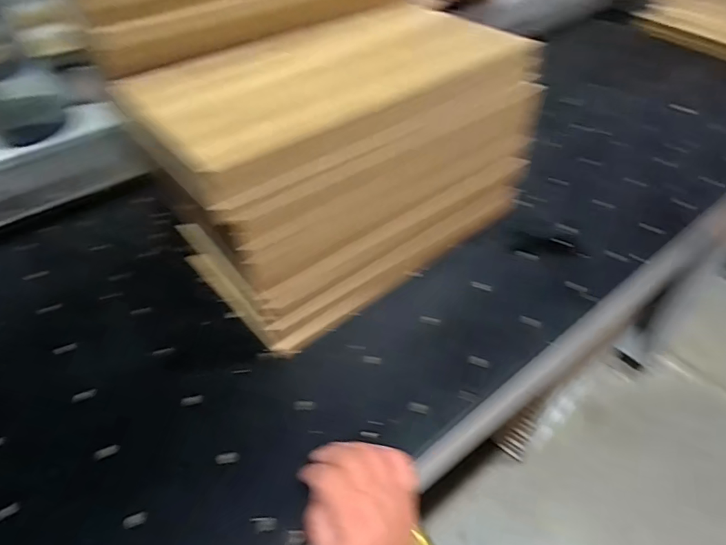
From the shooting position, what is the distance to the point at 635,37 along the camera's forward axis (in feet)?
3.182

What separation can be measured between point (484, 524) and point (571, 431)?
358 mm

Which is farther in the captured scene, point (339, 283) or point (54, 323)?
point (54, 323)

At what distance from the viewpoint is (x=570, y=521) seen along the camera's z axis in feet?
3.899

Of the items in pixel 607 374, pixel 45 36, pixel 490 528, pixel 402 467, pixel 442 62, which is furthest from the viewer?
pixel 607 374

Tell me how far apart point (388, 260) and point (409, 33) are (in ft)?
0.811

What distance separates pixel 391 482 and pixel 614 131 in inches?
28.01

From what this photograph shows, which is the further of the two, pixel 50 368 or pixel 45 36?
pixel 45 36

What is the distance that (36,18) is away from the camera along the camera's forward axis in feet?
2.193

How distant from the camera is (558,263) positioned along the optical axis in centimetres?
57.0

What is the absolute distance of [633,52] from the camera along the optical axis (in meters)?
0.947

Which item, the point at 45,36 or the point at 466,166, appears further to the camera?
the point at 45,36

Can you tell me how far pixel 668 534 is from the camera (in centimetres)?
112.7

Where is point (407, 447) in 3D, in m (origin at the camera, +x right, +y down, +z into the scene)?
(0.040, 0.156, 0.411)

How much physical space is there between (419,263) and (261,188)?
25.0cm

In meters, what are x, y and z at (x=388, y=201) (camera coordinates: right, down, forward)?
(0.026, -0.072, 0.477)

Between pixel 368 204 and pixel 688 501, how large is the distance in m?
1.275

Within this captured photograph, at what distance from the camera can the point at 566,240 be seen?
59.5 centimetres

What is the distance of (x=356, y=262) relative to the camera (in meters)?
0.491

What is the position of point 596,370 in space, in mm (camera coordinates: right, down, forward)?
(715, 300, 1401)

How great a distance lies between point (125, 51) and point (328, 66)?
19.3cm

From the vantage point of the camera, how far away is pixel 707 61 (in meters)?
0.918

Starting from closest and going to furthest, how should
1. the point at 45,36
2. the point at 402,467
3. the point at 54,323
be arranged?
1. the point at 402,467
2. the point at 54,323
3. the point at 45,36
